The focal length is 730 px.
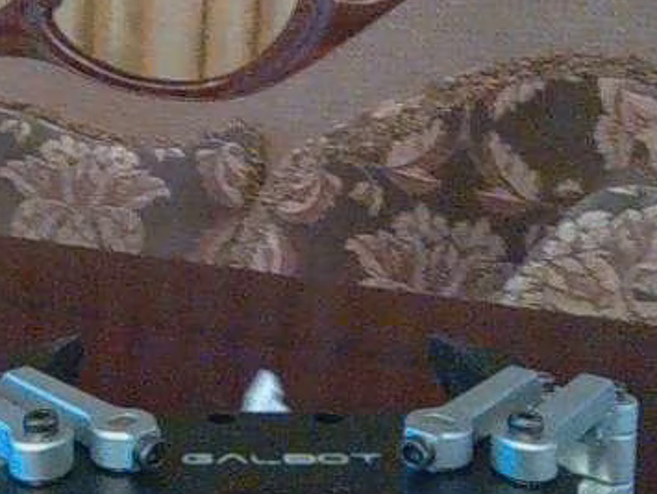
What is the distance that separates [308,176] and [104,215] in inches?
15.13

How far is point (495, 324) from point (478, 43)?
114.0cm

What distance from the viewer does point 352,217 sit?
1.268 m

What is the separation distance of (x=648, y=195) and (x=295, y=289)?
0.721 meters

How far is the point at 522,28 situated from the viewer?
1400mm

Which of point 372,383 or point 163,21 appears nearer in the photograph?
point 372,383

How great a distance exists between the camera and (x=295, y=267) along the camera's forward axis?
1282 mm

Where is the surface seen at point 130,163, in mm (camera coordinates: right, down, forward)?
(-376, -158, 1338)

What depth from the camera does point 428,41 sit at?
1.427 metres

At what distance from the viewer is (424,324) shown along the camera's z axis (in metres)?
0.356

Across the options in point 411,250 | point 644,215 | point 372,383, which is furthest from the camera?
point 411,250

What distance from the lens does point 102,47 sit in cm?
200.2

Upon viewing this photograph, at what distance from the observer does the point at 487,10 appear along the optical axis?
1410mm

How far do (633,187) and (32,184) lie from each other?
0.988 meters

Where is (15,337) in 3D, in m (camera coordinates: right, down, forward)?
(-0.129, 0.038, 0.289)

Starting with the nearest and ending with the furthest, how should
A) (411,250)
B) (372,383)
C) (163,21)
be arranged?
(372,383), (411,250), (163,21)

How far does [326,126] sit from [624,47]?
1.862 feet

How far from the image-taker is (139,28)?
1.998 m

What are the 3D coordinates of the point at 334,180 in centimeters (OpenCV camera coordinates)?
(0.8, -11.8, 127.7)

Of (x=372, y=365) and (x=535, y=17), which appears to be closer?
(x=372, y=365)

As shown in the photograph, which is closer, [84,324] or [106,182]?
[84,324]

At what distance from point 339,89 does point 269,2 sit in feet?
2.042

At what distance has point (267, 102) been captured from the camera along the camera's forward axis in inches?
59.05
